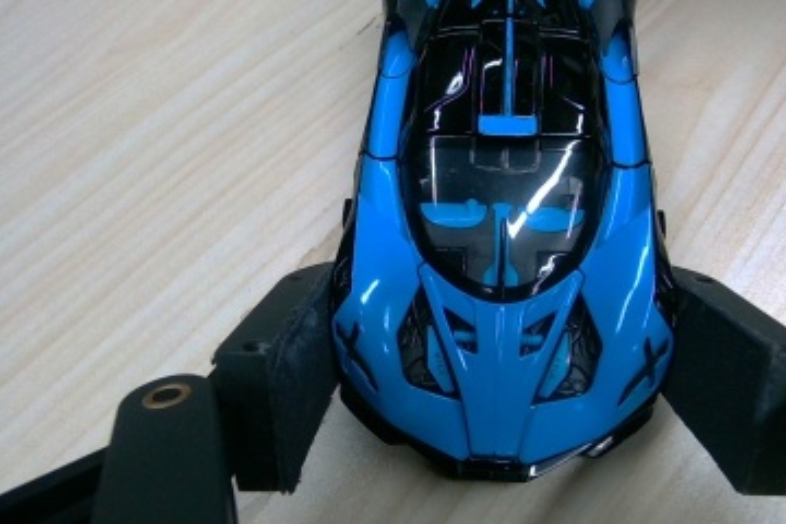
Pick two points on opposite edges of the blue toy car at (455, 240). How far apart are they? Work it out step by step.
Real size ≈ 5.8 cm
Endpoints: (343, 240), (662, 240)
Size in pixels = 662 - 343 = 319 px
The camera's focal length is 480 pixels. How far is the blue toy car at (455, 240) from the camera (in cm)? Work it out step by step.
Depth = focal length · real size / size in pixels = 480 · 5.8 / 319 = 8.7 cm
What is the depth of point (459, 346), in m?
0.079
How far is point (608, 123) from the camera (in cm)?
9.1
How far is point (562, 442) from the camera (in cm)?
7.6
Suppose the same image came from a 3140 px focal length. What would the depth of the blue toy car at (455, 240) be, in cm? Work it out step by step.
Depth = focal length · real size / size in pixels = 3140 · 5.8 / 319 = 57.1 cm
